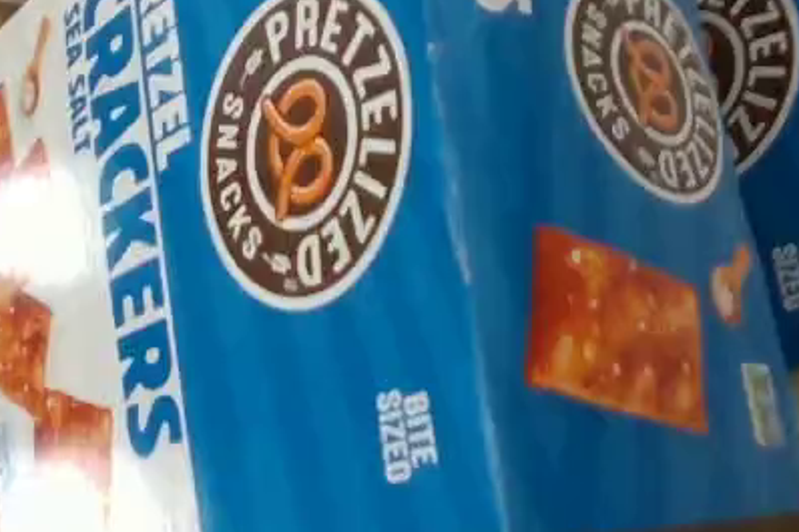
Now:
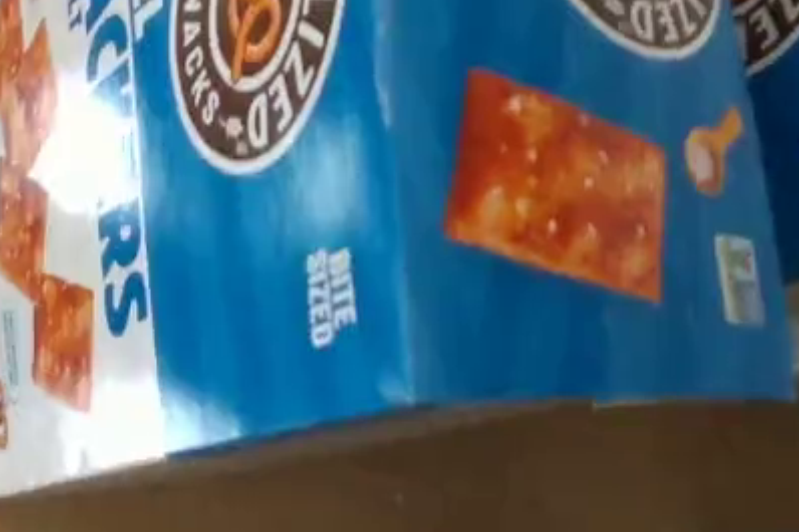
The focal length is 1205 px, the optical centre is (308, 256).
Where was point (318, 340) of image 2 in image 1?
[393, 477]
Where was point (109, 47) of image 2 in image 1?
[126, 173]
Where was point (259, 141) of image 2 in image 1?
[312, 280]
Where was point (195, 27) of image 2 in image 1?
[231, 163]
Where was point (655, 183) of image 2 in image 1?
[693, 321]
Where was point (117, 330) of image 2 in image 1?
[143, 451]
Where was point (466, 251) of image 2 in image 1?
[546, 397]
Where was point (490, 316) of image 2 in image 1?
[570, 457]
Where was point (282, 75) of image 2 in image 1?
[336, 219]
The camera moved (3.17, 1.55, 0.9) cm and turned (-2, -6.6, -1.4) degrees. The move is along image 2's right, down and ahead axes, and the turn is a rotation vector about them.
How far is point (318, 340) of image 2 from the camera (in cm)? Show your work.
Match in image 1: (393, 477)
Lens distortion: small
Without the rotation = (393, 477) rotated by (2, 6.6, 1.4) degrees = (528, 440)
Shift in x = 528 - 318 = 210 px
Pixels from centre = 528 - 308 = 220 px
Depth = (focal length · move right - pixels from centre · move ahead) / shift = (1205 · 3.17 - 220 · 0.9) / 210 = (3819.85 - 198) / 210 = 3621.85 / 210 = 17.2 cm
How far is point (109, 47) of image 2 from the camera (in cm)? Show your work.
Match in image 1: (126, 173)
Lens distortion: small
Without the rotation = (126, 173) rotated by (2, 6.6, 1.4) degrees = (268, 129)
Shift in x = 268 - 109 = 159 px
Pixels from centre = 268 - 308 = -40 px
Depth = (focal length · move right - pixels from centre · move ahead) / shift = (1205 · 3.17 - (-40) · 0.9) / 159 = (3819.85 - (-36)) / 159 = 3855.85 / 159 = 24.3 cm
